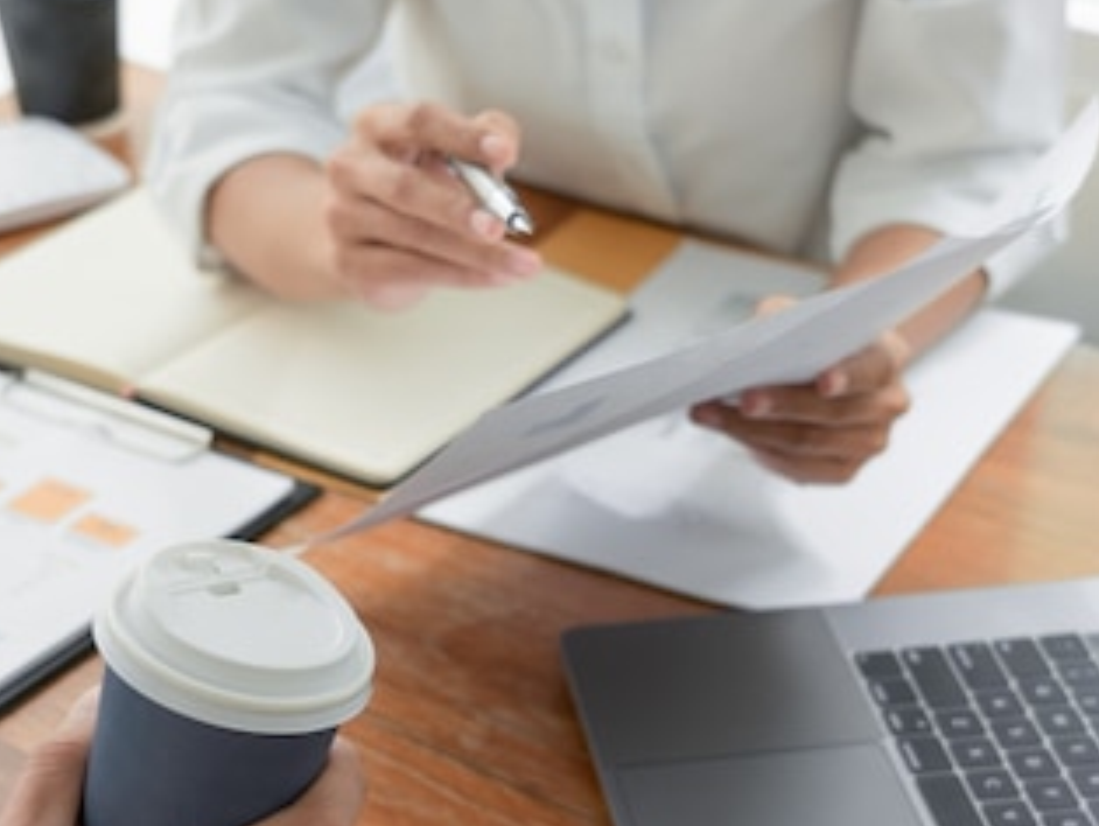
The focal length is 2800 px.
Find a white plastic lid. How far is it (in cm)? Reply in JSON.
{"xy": [236, 638], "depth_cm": 82.3}
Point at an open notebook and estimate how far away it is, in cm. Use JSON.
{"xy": [264, 341], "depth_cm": 133.5}
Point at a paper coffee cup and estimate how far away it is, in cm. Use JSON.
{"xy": [215, 694], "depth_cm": 80.9}
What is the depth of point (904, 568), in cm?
120.4
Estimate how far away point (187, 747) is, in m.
0.834
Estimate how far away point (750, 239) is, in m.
1.519
